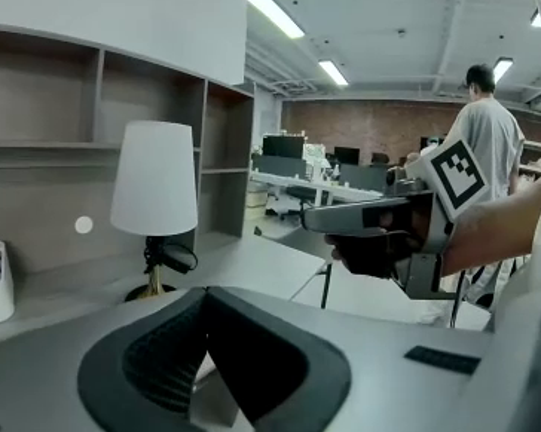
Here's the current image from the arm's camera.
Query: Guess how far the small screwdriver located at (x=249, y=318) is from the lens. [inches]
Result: No small screwdriver in this image
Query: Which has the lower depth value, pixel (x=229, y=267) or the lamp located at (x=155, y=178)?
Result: The lamp located at (x=155, y=178)
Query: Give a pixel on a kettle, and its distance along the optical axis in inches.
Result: Kettle not visible
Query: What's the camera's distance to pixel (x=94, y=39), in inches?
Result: 13.5 inches
